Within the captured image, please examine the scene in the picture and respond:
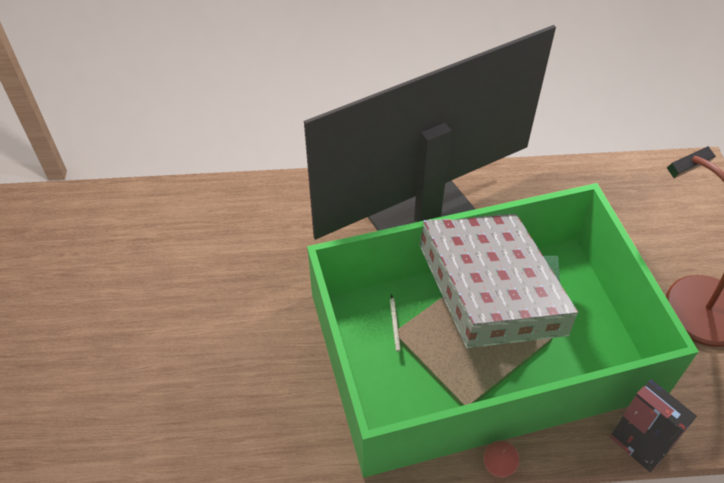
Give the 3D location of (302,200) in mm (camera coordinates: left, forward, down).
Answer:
(136, 1779, -93)

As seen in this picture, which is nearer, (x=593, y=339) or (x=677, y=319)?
(x=677, y=319)

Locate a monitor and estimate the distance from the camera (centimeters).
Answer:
[423,138], 151.7 centimeters

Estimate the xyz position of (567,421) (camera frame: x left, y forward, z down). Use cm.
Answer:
(-38.0, 144.9, 33.2)

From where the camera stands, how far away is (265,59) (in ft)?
9.938

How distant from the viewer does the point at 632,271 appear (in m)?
1.492

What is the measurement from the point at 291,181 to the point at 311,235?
164 mm

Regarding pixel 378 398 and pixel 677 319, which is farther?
pixel 378 398

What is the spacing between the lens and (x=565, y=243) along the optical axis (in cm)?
170.1

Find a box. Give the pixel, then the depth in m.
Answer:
(495, 281), 1.399 m

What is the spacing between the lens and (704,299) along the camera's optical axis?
62.78 inches

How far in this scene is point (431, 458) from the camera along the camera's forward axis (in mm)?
1409

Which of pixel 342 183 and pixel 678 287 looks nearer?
pixel 342 183

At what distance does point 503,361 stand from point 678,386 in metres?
0.337

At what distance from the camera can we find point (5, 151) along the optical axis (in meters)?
2.738

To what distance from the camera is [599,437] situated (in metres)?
1.437

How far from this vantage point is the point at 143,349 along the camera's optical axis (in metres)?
1.550

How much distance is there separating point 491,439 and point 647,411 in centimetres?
27.7

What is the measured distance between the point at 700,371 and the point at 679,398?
0.080m
